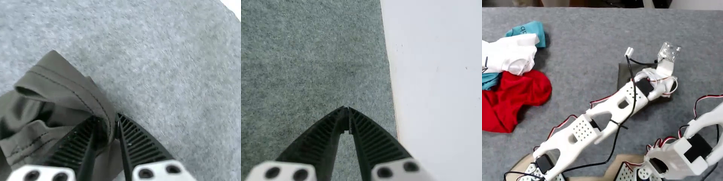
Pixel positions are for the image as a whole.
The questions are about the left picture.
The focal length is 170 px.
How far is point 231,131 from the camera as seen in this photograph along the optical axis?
220 mm

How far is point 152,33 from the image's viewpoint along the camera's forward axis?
10.24 inches

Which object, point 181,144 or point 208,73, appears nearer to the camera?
point 181,144

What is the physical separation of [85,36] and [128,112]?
0.395ft

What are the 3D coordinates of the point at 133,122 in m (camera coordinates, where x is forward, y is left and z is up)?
(0.111, -0.011, -0.023)

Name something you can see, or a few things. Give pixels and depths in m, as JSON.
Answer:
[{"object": "olive shirt", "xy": [56, 94], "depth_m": 0.117}]

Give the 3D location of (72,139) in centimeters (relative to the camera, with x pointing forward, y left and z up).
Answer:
(9.5, 2.4, -2.8)

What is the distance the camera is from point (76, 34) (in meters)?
0.236

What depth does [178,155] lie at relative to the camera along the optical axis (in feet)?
0.641

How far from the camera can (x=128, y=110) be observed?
206 millimetres

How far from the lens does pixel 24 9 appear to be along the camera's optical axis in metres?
0.237

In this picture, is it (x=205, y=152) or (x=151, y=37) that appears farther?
(x=151, y=37)

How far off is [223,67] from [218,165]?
0.142m

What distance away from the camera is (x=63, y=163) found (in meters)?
0.080

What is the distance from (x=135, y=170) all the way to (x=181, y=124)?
0.156 meters

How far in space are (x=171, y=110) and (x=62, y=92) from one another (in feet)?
0.486

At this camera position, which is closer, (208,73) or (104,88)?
(104,88)

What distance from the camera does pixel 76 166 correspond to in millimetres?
78
